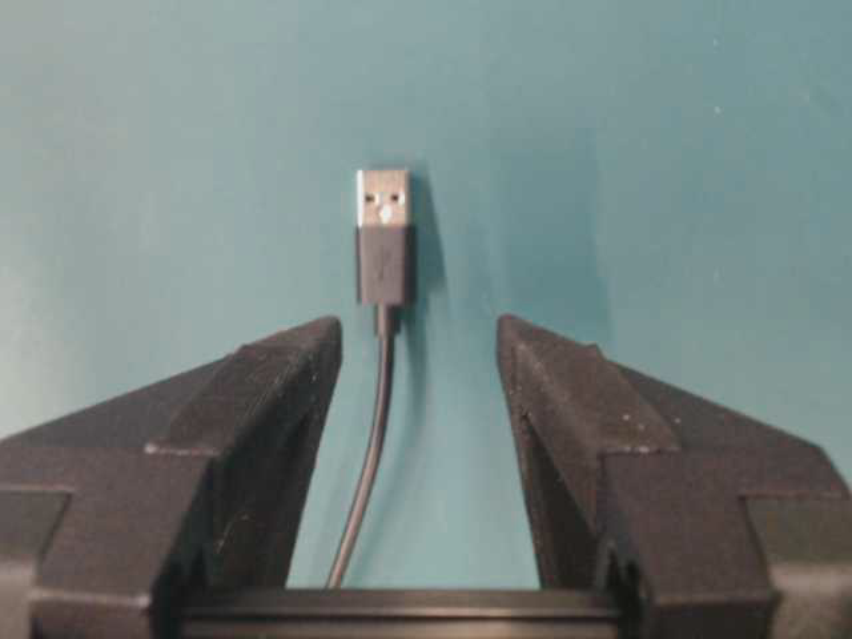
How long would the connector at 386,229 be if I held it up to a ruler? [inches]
About 1.3 inches.
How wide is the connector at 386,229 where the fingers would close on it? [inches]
About 0.5 inches.
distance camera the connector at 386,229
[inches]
About 8.1 inches.
